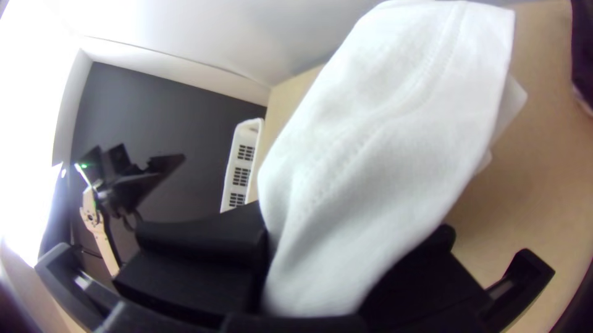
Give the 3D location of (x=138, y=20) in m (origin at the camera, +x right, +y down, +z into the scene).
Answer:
(-0.628, -0.480, 0.555)

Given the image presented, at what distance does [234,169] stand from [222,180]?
0.603m

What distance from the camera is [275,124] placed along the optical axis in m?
0.703

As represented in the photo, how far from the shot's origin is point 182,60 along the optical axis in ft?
3.248

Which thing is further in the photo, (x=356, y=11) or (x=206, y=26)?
(x=206, y=26)

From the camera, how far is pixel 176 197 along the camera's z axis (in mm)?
1453

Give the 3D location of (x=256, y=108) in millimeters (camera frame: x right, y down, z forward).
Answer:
(-345, -280, 1757)

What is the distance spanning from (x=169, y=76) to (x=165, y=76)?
0.053m

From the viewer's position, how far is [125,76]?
47.03 inches

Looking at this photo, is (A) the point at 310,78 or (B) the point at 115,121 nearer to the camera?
(A) the point at 310,78

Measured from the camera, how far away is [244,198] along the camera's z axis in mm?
1132

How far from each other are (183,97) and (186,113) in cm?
12.9

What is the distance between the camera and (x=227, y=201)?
3.577 ft

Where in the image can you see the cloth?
(396, 118)

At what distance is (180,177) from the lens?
1.461 metres

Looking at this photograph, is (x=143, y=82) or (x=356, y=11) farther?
(x=143, y=82)

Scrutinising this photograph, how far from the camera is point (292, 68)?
911mm

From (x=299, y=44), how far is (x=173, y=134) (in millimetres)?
1232
